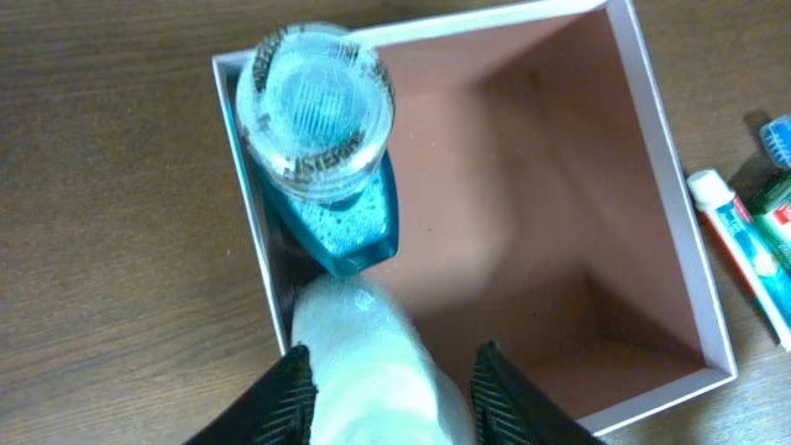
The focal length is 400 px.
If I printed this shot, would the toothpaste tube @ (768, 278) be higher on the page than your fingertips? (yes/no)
Yes.

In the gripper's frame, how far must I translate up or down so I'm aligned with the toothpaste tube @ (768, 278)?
Down 86 mm.

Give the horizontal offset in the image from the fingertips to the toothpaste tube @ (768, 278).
Right 262 mm.

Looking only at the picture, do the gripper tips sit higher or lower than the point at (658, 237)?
Lower.

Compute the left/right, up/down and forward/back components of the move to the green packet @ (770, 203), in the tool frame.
Right 263 mm, down 38 mm, forward 187 mm.

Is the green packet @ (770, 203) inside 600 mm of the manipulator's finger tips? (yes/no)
Yes.

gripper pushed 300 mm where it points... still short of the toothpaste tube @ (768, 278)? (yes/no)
No.

